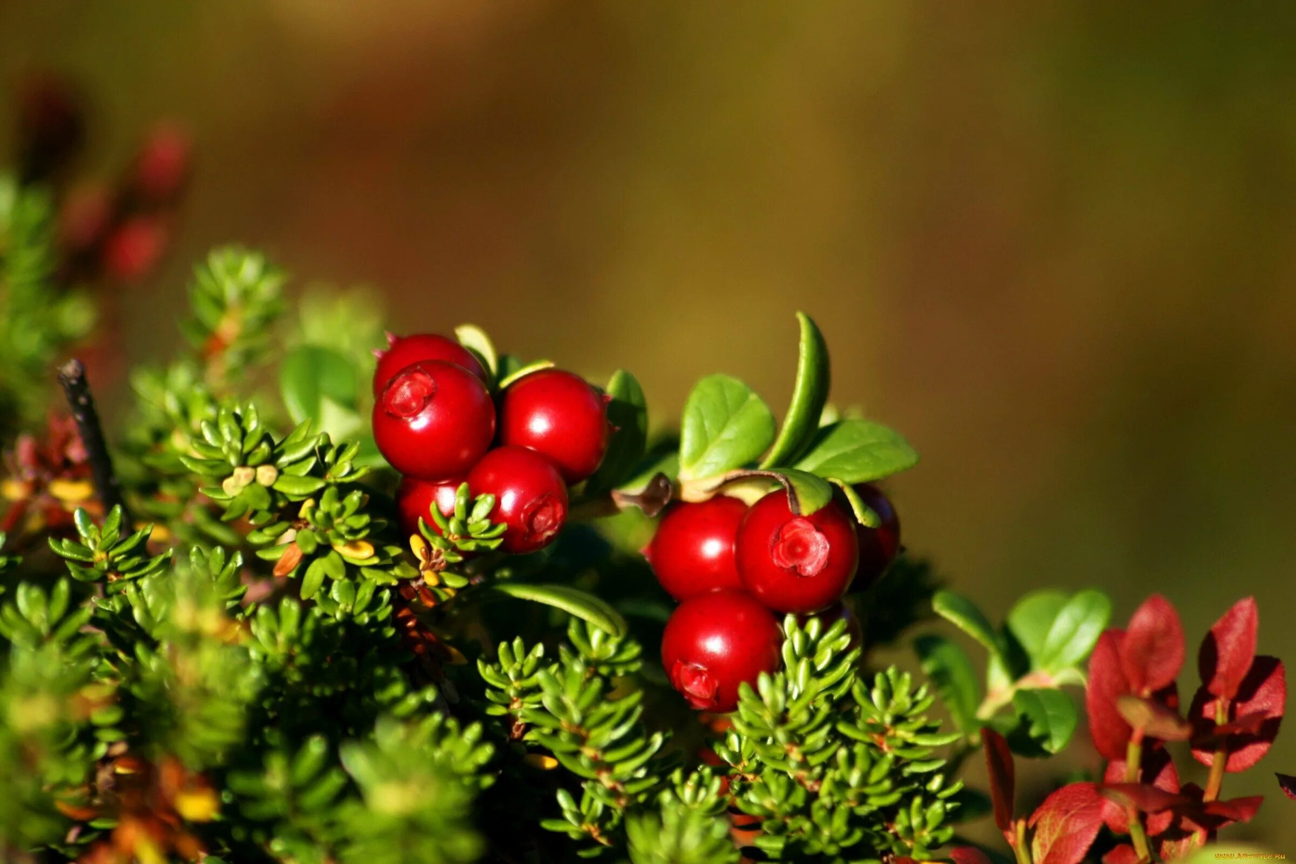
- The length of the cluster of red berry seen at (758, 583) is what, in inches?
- 0.7 in
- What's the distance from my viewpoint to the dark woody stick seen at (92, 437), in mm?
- 100 mm
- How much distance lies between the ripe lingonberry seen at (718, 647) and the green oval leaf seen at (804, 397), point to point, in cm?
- 1.8 cm
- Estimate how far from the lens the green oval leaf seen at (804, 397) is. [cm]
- 9.9 cm
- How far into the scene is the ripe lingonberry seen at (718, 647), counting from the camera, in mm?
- 94 mm
